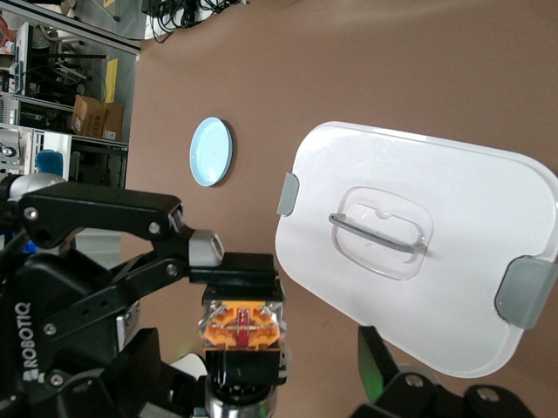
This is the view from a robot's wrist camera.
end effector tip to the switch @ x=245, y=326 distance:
3 centimeters
